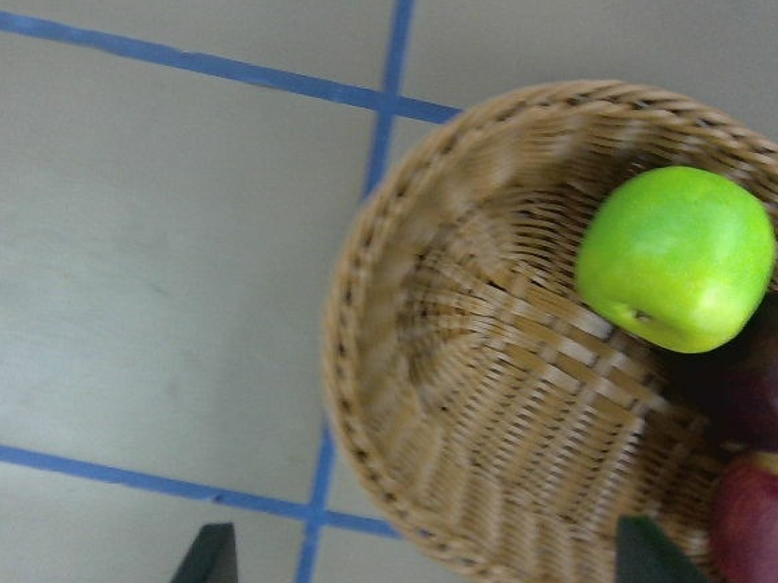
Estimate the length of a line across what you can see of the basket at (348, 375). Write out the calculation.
True size ≈ 23.6 cm
Edges: (466, 576), (637, 86)
Apparent size = √((637 − 466)² + (576 − 86)²) = 519 px
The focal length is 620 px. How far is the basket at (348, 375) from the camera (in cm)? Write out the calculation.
Distance from the camera = focal length × true size / apparent size = 620 × 23.6 / 519 = 28.2 cm
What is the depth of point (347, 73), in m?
0.326
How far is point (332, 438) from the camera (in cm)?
35.8
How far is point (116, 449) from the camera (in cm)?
35.8
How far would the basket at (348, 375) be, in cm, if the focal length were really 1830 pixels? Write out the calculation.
Distance from the camera = focal length × true size / apparent size = 1830 × 23.6 / 519 = 83.2 cm
